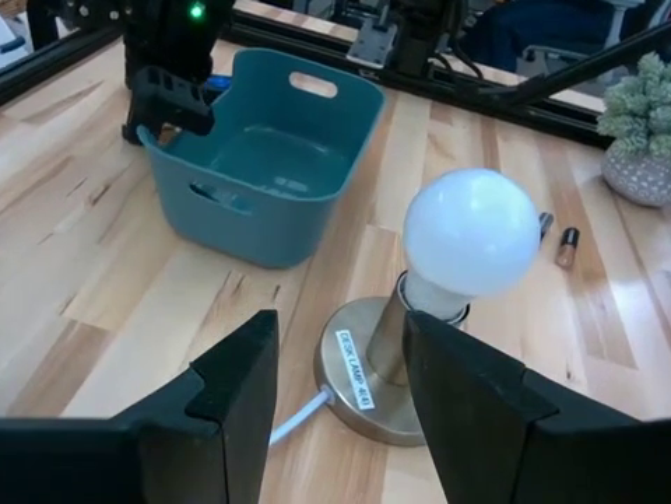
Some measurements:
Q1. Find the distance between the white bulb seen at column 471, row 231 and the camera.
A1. 191mm

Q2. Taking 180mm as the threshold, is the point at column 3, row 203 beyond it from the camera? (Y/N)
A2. Y

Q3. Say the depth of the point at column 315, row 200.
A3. 277mm

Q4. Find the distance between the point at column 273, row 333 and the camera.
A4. 96mm

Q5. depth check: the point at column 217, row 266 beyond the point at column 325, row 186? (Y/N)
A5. N

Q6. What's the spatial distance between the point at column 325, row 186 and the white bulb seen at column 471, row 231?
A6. 239mm

